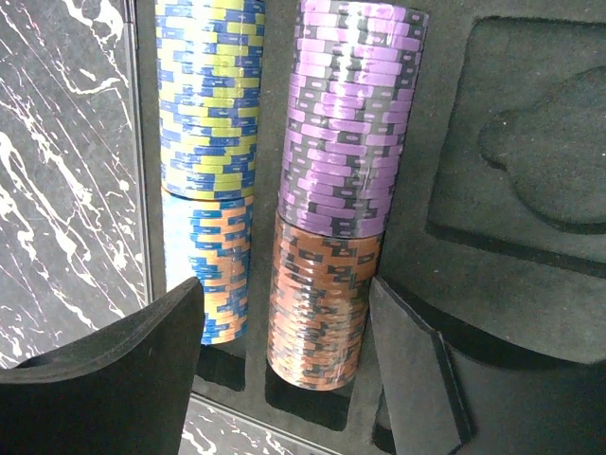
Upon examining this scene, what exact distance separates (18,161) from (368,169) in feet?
0.861

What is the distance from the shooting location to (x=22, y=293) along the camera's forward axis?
0.330 m

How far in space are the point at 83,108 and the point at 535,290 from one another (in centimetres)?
24.6

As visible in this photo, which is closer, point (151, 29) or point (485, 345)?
point (485, 345)

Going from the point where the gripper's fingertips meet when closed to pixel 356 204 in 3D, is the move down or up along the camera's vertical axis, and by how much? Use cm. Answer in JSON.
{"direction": "up", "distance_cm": 2.8}

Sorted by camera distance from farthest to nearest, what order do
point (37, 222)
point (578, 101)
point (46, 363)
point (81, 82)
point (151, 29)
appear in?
point (37, 222) → point (81, 82) → point (151, 29) → point (578, 101) → point (46, 363)

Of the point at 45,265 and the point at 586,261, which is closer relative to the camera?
the point at 586,261

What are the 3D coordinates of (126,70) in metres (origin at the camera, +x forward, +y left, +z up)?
(0.218, 0.095, 0.084)

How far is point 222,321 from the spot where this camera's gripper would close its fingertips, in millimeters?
42

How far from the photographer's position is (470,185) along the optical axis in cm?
14.0

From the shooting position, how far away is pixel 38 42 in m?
0.231

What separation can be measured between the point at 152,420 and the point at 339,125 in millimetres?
90

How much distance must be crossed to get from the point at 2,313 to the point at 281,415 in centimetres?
29.9

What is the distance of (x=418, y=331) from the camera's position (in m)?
0.094

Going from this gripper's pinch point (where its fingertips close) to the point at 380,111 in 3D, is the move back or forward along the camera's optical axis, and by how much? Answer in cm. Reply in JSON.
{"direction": "back", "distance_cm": 3.1}

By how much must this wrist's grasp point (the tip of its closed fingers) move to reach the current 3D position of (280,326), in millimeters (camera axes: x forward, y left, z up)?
(7, 3, -17)

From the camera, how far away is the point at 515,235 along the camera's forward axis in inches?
5.50

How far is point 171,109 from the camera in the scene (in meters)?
0.138

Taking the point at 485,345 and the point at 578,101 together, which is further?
the point at 578,101

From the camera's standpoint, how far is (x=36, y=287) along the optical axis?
0.320 metres

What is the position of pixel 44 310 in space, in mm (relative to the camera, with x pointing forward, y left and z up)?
(328, 211, -68)

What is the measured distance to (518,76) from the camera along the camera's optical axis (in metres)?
0.125

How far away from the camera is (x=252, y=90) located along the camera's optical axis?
13.9 cm

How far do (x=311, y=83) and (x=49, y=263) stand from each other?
0.276 m

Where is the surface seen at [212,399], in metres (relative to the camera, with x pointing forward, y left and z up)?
(0.213, 0.048, -0.090)

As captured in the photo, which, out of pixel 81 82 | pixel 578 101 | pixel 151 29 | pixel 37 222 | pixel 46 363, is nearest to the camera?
pixel 46 363

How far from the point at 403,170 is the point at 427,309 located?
4.8cm
